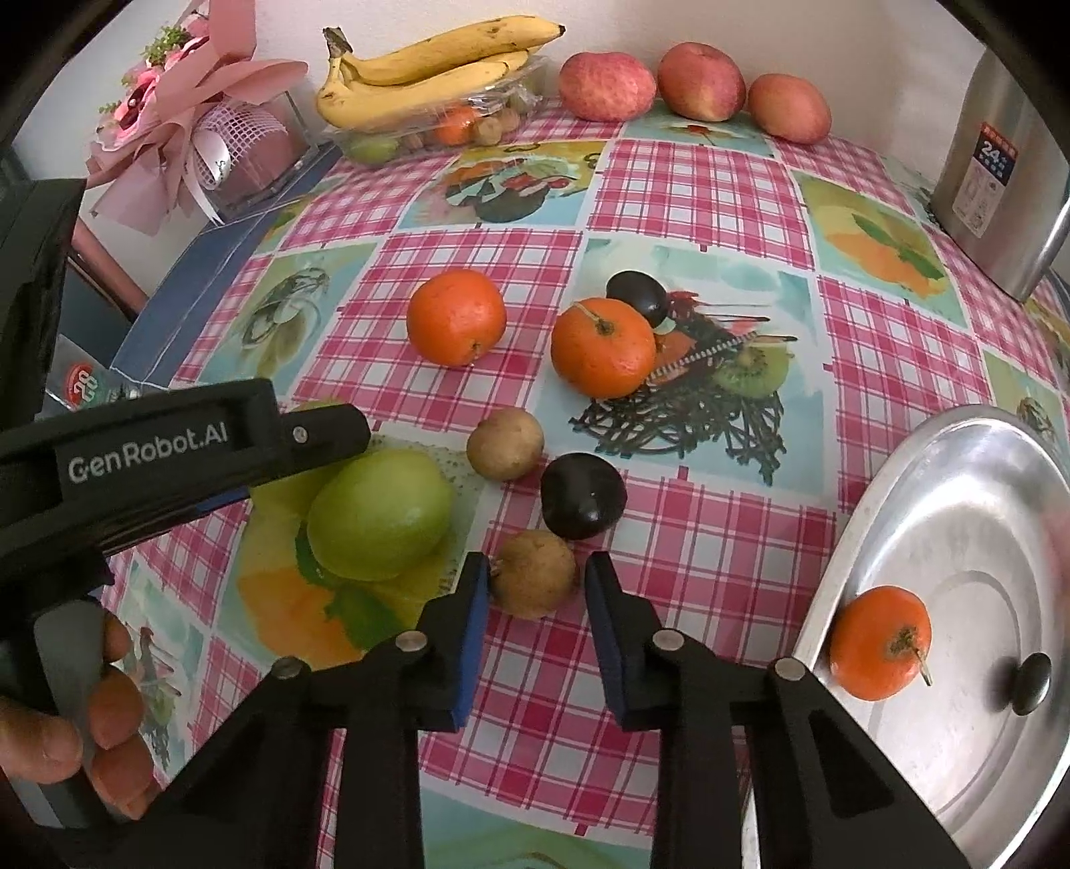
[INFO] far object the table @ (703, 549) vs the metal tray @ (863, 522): table
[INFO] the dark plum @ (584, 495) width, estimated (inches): 1.1
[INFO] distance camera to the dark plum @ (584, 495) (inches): 4.7
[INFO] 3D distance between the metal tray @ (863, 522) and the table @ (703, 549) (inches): 2.1
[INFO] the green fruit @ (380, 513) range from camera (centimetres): 11.5
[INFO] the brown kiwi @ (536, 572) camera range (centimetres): 11.0
